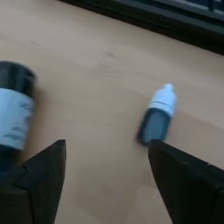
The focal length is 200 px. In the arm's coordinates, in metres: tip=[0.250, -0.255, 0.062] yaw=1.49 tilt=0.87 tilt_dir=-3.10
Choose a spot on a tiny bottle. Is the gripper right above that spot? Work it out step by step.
Tiny bottle: at (158, 122)
Spot straight below the gripper: (110, 165)
Error right in the picture: about 0.035 m
Error up in the picture: about 0.024 m
Picture right, in the arm's axes = (cos(yaw), sin(yaw)) = (cos(1.49), sin(1.49)) = (0.081, 0.997)
Picture up, in the arm's axes = (-sin(yaw), cos(yaw)) = (-0.997, 0.081)
Move = error right * picture right + error up * picture up = 0.035 * (0.081, 0.997) + 0.024 * (-0.997, 0.081) = (-0.021, 0.037) m
New position = tip + move = (0.250, -0.255) + (-0.021, 0.037) = (0.229, -0.218) m
Length of the move = sqrt((-0.021)^2 + 0.037^2) = 0.043 m
Lined up (within 0.02 m)? 0.043 >= 0.02, so no
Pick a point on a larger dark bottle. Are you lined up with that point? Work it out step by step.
Larger dark bottle: at (4, 119)
Spot straight below the gripper: (110, 165)
Error right in the picture: about -0.066 m
Error up in the picture: about 0.023 m
Picture right, in the arm's axes = (cos(yaw), sin(yaw)) = (cos(1.49), sin(1.49)) = (0.081, 0.997)
Picture up, in the arm's axes = (-sin(yaw), cos(yaw)) = (-0.997, 0.081)
Move = error right * picture right + error up * picture up = -0.066 * (0.081, 0.997) + 0.023 * (-0.997, 0.081) = (-0.028, -0.064) m
New position = tip + move = (0.250, -0.255) + (-0.028, -0.064) = (0.222, -0.319) m
Length of the move = sqrt((-0.028)^2 + (-0.064)^2) = 0.070 m
Lined up (within 0.02 m)? 0.070 >= 0.02, so no
